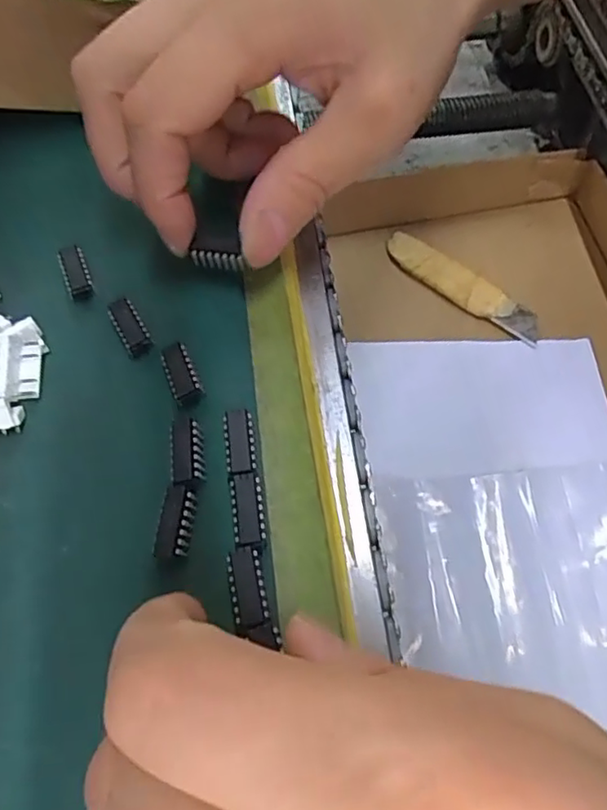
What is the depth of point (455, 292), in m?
0.331
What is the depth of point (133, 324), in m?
0.191
